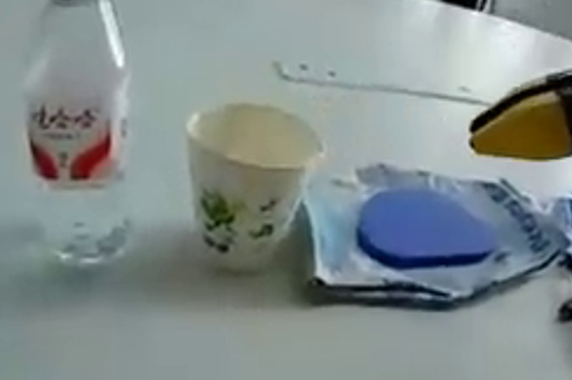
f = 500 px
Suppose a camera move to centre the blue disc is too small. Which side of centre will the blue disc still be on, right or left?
Right.
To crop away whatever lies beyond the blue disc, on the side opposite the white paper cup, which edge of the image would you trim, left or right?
Right.
